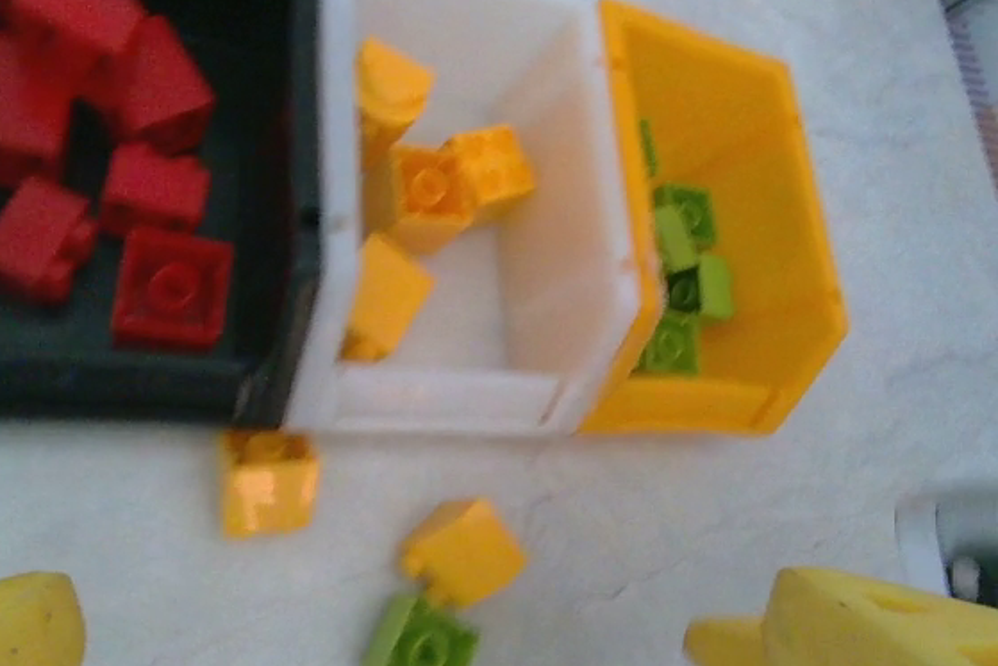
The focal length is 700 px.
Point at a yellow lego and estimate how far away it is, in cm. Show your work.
Location: (465, 554)
Endpoints: (430, 515), (492, 593)
Apparent span = sqrt((492 - 430)^2 + (593 - 515)^2) = 100 px
True span ≈ 3.8 cm
Distance = focal length * true span / apparent span = 700 * 3.8 / 100 = 26.6 cm
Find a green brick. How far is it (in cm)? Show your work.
Location: (673, 243)
Endpoints: (663, 208), (683, 269)
Apparent span = sqrt((683 - 663)^2 + (269 - 208)^2) = 64 px
True span ≈ 3.1 cm
Distance = focal length * true span / apparent span = 700 * 3.1 / 64 = 33.9 cm
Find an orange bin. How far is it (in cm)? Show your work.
Location: (715, 100)
Endpoints: (711, 430), (728, 45)
Apparent span = sqrt((728 - 711)^2 + (430 - 45)^2) = 385 px
True span ≈ 18.0 cm
Distance = focal length * true span / apparent span = 700 * 18.0 / 385 = 32.7 cm
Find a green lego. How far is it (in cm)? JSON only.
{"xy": [420, 652], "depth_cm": 25.4}
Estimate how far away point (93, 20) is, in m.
0.213
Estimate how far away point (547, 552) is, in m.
0.306
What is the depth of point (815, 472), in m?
0.392
